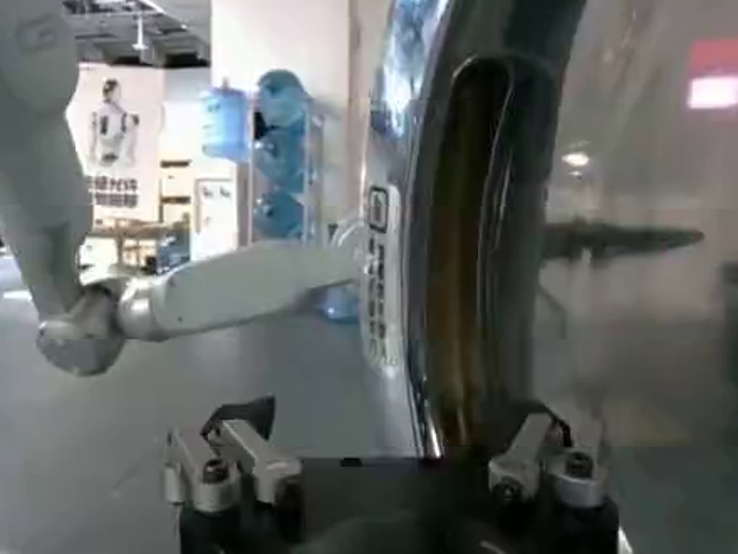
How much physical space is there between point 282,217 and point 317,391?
4.704ft

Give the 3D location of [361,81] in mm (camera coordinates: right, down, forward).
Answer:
(-47, -1157, 3248)

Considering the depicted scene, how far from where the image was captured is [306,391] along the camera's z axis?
71.08 inches

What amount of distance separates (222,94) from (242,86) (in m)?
0.294

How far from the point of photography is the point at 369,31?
321.6 centimetres

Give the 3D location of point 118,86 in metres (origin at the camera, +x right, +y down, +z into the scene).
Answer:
(-1.373, -1.040, 2.927)

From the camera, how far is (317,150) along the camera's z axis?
3.229m

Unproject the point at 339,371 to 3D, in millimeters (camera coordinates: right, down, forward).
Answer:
(-111, 355, 2052)

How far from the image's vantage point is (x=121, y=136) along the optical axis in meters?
2.962

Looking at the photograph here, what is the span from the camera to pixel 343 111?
3250 millimetres

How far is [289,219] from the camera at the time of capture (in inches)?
118.92

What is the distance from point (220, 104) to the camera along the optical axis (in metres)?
2.977

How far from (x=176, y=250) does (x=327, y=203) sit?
3.149 ft

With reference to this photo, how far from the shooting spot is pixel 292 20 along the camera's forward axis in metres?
3.185

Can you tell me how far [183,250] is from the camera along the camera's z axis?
3.260 meters
